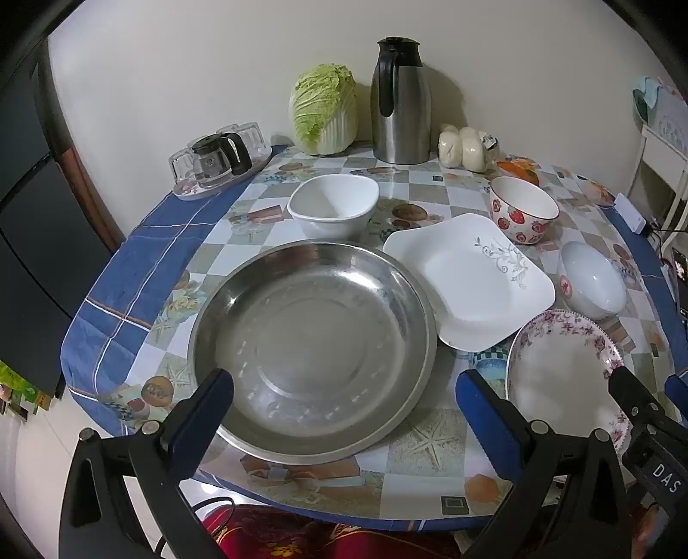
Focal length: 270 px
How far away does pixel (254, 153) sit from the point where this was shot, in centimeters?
~58.3 cm

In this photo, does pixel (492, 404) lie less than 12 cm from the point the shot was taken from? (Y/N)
Y

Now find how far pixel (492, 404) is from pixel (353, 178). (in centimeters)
~33.3 cm

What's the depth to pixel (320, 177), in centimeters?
~34.6 cm

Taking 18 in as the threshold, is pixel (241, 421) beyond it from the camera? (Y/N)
N

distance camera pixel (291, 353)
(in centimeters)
~25.4 cm

